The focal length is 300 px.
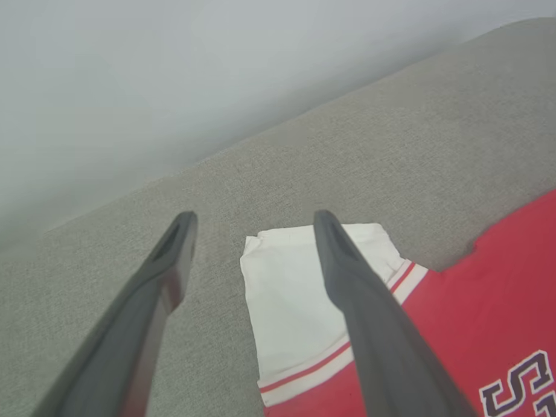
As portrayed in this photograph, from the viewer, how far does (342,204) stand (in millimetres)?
303

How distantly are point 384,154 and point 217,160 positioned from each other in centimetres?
19.4

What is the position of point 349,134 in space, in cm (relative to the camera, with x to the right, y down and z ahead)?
(8.6, -8.9, 35.4)

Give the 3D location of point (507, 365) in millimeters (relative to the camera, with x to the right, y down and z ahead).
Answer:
(184, 126, 236)

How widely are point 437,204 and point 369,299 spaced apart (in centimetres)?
27.1

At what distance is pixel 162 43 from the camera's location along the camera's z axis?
0.322m

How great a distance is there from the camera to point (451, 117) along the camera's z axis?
363mm

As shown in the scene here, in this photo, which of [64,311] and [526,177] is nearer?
[64,311]

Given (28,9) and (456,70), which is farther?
(456,70)

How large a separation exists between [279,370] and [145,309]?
0.649 feet

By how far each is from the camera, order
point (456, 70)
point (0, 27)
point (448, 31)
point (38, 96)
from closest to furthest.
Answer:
point (0, 27), point (38, 96), point (456, 70), point (448, 31)

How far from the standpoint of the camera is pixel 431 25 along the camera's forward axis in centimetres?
52.9

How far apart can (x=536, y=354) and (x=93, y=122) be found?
51.3 cm

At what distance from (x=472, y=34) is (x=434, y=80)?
1.153ft

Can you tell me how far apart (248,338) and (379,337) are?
0.667ft

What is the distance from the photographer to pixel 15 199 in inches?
15.14

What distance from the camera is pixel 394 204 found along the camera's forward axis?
11.90 inches

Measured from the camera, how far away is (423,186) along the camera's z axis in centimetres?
31.2

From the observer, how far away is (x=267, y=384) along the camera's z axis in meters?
0.230

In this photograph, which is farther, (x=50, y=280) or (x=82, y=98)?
(x=82, y=98)

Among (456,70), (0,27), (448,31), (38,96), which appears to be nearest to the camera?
(0,27)

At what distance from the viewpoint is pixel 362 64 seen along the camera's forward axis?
52.3 centimetres

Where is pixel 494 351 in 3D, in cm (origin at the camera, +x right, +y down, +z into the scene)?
(17.6, 11.7, 24.0)
